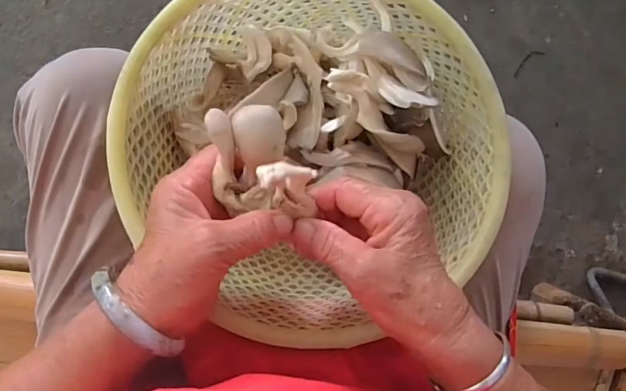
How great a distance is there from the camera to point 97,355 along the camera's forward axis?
0.242m

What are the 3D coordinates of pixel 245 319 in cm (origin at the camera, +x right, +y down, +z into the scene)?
(-4.6, 8.6, 32.4)

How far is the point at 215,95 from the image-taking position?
394 millimetres

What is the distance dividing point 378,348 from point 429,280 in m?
0.101

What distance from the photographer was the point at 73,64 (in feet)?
1.064

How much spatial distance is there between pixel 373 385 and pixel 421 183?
18.8 cm

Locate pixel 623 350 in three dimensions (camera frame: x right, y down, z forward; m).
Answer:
(0.499, 0.201, 0.607)

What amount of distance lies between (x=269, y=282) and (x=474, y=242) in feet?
0.557

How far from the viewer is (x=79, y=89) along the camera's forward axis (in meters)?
0.315

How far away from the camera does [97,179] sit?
31.5cm

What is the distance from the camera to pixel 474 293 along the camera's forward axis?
0.377 m

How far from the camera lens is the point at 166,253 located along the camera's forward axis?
0.250m

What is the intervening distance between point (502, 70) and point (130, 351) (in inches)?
34.34

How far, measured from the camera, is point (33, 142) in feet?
1.051

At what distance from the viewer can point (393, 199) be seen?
0.276 meters

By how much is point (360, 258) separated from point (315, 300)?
0.128 meters

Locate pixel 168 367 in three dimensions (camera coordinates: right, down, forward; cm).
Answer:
(-9.6, 11.5, 29.7)

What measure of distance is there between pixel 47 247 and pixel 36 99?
4.66 inches
